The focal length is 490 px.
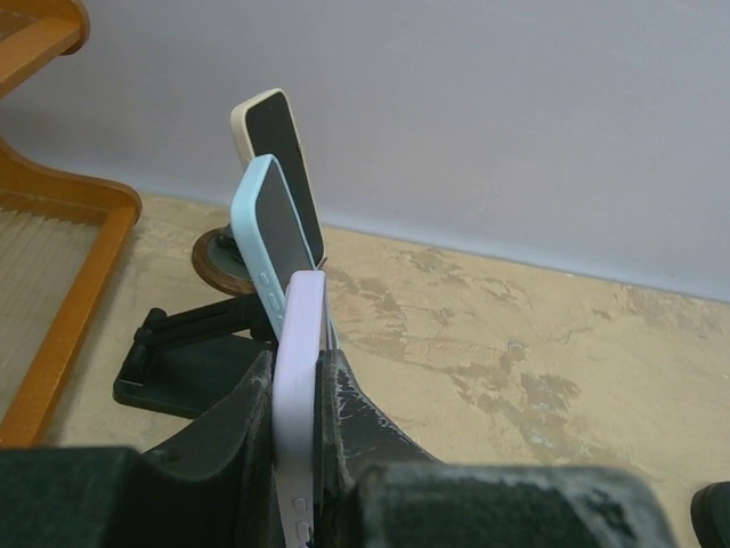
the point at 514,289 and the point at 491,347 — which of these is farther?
the point at 514,289

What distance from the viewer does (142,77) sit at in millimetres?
417

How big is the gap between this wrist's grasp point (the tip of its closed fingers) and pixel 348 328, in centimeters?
25.6

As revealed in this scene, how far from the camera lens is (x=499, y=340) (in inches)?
17.92

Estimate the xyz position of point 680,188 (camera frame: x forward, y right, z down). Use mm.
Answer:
(600, 370, -100)

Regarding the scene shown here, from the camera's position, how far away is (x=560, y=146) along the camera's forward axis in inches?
21.03

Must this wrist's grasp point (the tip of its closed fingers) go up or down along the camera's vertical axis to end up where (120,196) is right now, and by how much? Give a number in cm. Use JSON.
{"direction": "up", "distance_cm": 8.9}

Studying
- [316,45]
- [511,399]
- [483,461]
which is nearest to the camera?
[483,461]

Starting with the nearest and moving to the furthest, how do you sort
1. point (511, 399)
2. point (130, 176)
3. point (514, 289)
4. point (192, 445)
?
point (192, 445)
point (511, 399)
point (130, 176)
point (514, 289)

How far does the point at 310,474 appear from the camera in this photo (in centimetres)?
11.3

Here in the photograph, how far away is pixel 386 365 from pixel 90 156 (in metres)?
0.342

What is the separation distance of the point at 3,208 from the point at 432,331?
0.370 m

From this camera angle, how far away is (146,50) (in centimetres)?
40.5

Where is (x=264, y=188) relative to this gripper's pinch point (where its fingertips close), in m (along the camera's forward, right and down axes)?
(0.084, -0.031, -0.067)

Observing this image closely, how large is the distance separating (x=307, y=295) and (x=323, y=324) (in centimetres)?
1.3

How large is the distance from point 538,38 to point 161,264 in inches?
15.33

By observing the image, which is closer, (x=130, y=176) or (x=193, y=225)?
(x=193, y=225)

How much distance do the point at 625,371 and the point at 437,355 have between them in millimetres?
206

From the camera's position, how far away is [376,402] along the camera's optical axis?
351 millimetres

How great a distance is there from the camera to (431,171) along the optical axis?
530 mm

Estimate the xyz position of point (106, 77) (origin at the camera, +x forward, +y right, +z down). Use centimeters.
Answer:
(41.2, -22.6, -17.2)

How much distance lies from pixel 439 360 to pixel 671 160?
0.381m

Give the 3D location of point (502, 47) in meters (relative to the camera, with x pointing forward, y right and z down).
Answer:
(0.456, 0.124, -0.206)

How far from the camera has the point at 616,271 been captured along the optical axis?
2.209ft

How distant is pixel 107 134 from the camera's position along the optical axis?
1.453 feet

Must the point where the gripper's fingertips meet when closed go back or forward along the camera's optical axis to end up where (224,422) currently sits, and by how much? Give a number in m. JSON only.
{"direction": "back", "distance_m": 0.056}

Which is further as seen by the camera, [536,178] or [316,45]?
[536,178]
